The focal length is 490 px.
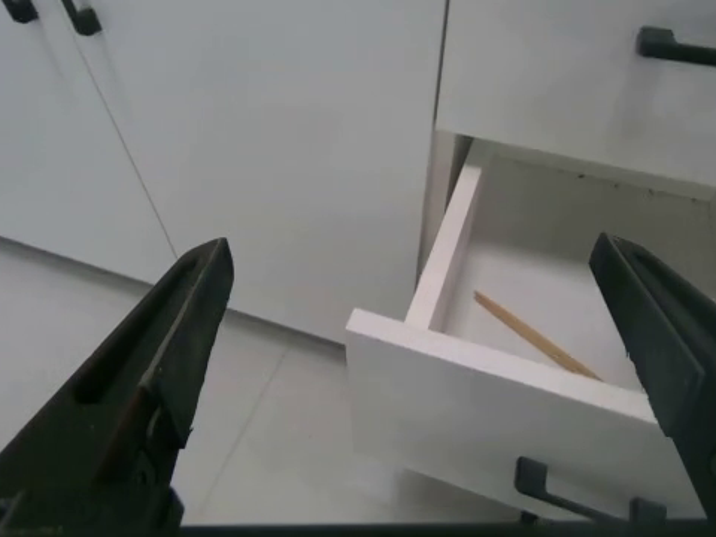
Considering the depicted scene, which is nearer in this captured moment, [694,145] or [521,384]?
[521,384]

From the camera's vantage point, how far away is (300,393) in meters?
0.822

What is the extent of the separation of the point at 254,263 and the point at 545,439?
1.603 ft

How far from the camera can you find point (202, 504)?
72.3cm

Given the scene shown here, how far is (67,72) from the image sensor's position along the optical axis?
0.552 m

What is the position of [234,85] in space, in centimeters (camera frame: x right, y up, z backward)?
(-12.1, 18.0, -48.2)

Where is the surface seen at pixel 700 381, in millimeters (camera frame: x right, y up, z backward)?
(60, -20, -82)

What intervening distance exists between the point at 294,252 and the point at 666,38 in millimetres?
465

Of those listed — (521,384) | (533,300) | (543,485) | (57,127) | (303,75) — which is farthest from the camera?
(57,127)

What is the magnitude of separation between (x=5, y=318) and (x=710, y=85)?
44.62 inches

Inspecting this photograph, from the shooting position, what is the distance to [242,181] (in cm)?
58.3

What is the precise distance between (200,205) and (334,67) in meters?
0.300

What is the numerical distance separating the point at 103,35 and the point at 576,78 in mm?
450

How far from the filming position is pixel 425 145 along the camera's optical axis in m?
0.457

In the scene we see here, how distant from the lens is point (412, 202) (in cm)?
51.4

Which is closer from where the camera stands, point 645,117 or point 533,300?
point 645,117

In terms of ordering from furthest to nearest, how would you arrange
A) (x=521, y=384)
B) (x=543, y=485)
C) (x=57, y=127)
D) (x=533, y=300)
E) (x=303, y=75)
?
1. (x=57, y=127)
2. (x=533, y=300)
3. (x=303, y=75)
4. (x=543, y=485)
5. (x=521, y=384)

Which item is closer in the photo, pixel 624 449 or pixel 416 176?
pixel 624 449

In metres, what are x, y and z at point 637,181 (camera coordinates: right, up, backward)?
(0.378, 0.119, -0.639)

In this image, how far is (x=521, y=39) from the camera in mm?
359

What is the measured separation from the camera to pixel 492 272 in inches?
21.89

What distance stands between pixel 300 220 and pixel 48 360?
610mm

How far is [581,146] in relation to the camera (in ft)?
1.321
